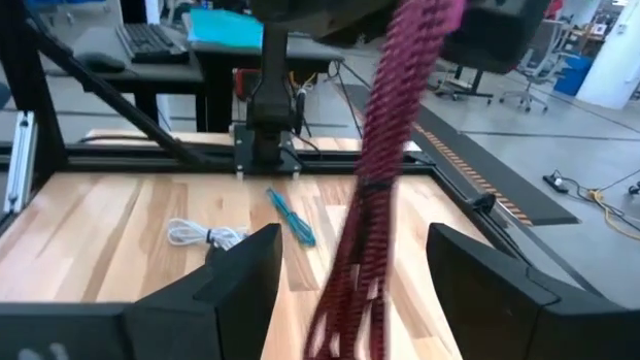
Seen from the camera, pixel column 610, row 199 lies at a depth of 2.55 meters.
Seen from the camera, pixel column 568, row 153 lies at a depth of 3.30 meters.
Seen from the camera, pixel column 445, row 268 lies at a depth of 0.09 meters.
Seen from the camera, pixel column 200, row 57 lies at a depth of 0.91 meters.
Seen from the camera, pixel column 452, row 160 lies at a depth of 2.78 meters.
